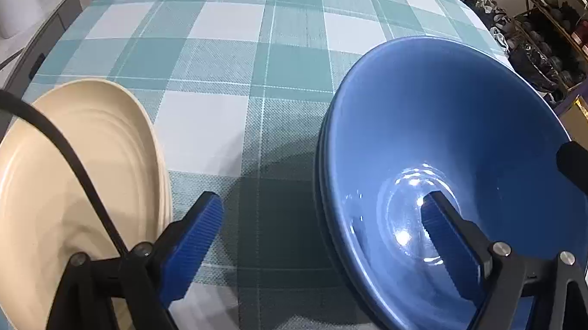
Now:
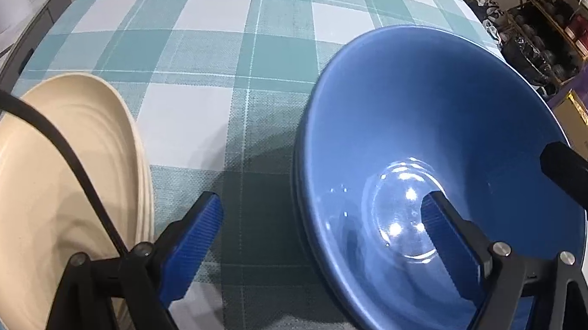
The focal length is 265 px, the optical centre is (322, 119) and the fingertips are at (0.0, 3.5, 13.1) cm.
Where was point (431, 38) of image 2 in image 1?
[443, 49]
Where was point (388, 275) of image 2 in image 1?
[407, 277]
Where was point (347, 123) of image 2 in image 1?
[365, 131]
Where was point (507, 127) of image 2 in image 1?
[516, 134]
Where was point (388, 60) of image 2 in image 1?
[403, 70]
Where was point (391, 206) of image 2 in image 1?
[404, 211]
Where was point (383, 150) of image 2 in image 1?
[397, 156]
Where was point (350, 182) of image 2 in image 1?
[366, 187]
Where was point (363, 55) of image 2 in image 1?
[379, 65]
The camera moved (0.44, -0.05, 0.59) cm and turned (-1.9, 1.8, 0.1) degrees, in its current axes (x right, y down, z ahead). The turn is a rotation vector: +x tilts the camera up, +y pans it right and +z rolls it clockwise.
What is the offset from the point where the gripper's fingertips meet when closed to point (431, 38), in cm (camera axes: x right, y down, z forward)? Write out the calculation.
Same point in image 1: (443, 49)
Lens distortion: too large to triangulate
Estimated depth ≈ 13.9 cm
Right of the camera ≈ 6.3 cm
Down from the camera ≈ -4.7 cm
From the fingertips = (right, down, depth) − fingertips = (6.3, -4.7, 13.9) − (0.0, 3.5, 13.1) = (6.3, -8.2, 0.8) cm
Between the fingers? no
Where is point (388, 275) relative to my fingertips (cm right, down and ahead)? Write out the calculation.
Same point in image 1: (407, 277)
Lens distortion: too large to triangulate
Estimated depth ≈ 12.4 cm
Right of the camera ≈ 3.7 cm
Down from the camera ≈ 8.6 cm
From the fingertips = (right, down, depth) − fingertips = (3.7, 8.6, 12.4) − (0.0, 3.5, 13.1) = (3.7, 5.1, -0.7) cm
Between the fingers? no
